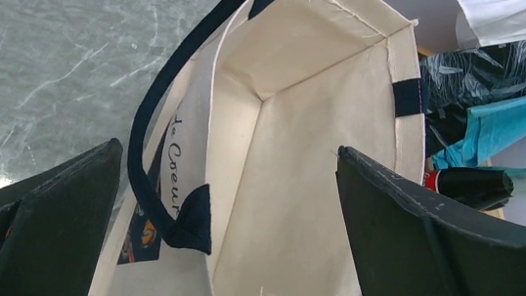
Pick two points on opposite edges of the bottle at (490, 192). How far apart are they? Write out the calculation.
Actual size ≈ 4.9 cm
Edges: (489, 167), (491, 208)
Size in pixels = √((491 - 489)² + (208 - 167)²) = 41 px
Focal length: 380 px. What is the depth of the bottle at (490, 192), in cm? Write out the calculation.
Depth = focal length · actual size / size in pixels = 380 · 4.9 / 41 = 45.4 cm
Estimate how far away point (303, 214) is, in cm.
39.5
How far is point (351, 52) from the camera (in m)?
0.42
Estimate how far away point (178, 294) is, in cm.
23.3
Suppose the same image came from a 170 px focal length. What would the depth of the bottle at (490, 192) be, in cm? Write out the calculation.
Depth = focal length · actual size / size in pixels = 170 · 4.9 / 41 = 20.3 cm
